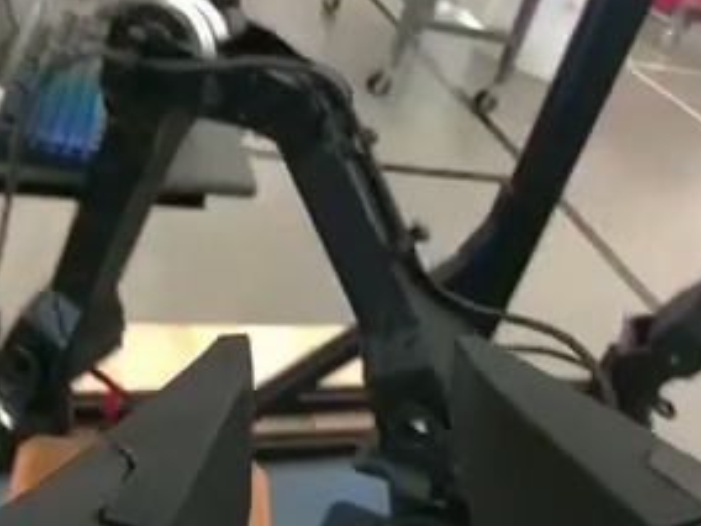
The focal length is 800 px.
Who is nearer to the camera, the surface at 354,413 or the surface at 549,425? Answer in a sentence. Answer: Pretty sure it's the surface at 549,425.
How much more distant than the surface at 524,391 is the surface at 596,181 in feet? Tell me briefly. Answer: Looks like 12.0 feet.
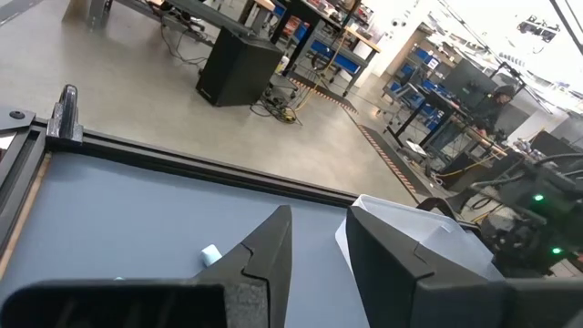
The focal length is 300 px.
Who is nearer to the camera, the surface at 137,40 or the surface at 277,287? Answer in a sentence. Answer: Pretty sure it's the surface at 277,287.
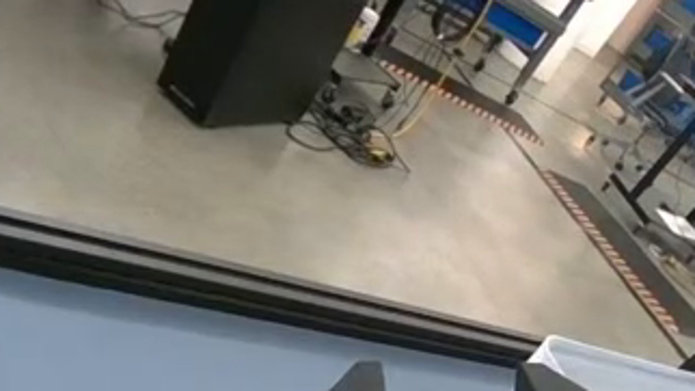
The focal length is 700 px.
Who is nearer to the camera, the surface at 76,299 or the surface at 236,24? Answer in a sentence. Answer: Pretty sure it's the surface at 76,299.
